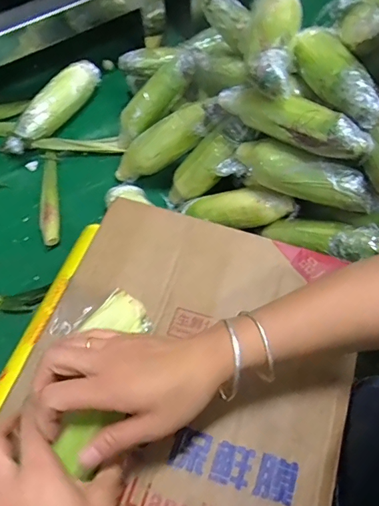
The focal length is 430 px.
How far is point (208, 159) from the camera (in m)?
0.65
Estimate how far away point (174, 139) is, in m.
0.66
